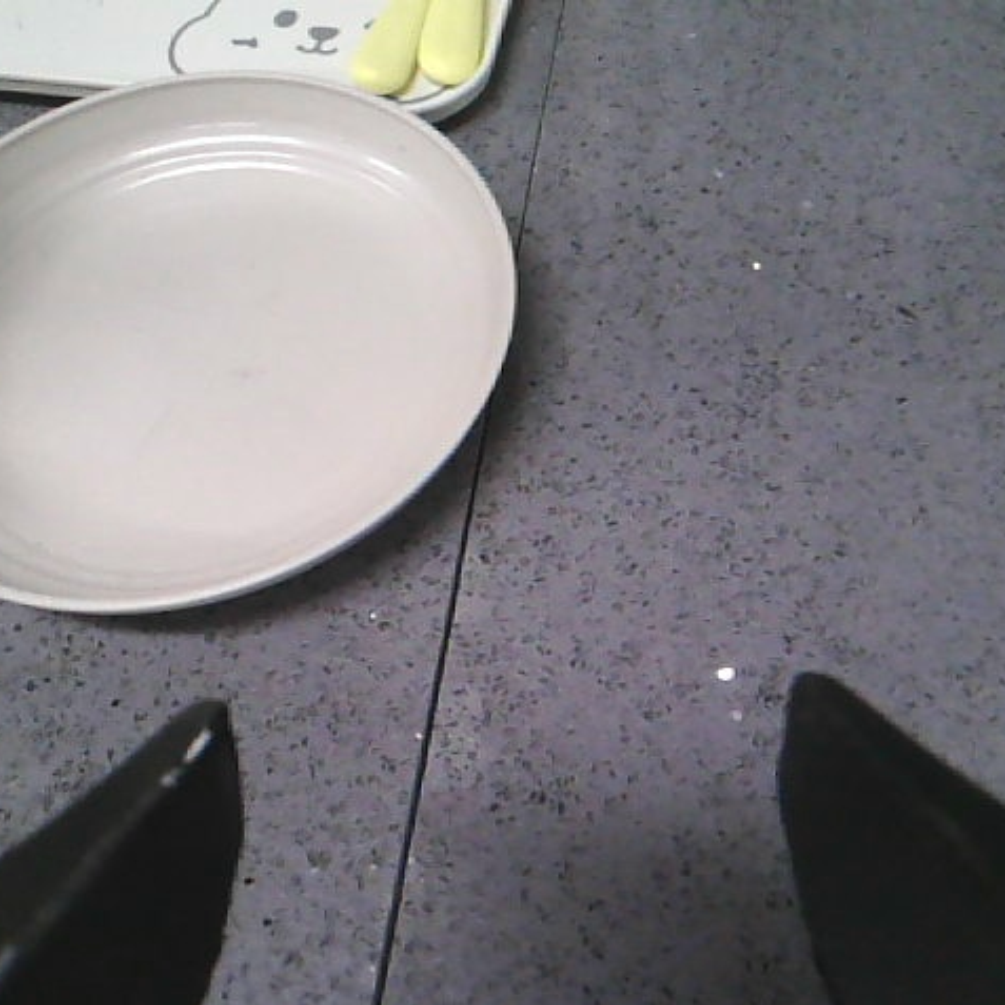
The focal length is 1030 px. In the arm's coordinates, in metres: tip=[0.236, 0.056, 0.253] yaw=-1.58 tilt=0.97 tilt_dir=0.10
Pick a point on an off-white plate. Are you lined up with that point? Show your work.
Off-white plate: at (192, 327)
Where the gripper would land if lowered vertically: (621, 969)
Gap right in the image ≈ -0.119 m
Gap up in the image ≈ 0.191 m
Image right, in the arm's axes = (cos(yaw), sin(yaw)) = (cos(-1.58), sin(-1.58)) = (-0.009, -1.000)
Image up, in the arm's axes = (-sin(yaw), cos(yaw)) = (1.000, -0.009)
Move = gap right × image right + gap up × image up = -0.119 × (-0.009, -1.000) + 0.191 × (1.000, -0.009) = (0.192, 0.117) m
New position = tip + move = (0.236, 0.056) + (0.192, 0.117) = (0.428, 0.173) m
Distance to move = √(0.192² + 0.117²) = 0.225 m
Lined up (within 0.02 m)? 0.225 ≥ 0.02, so no
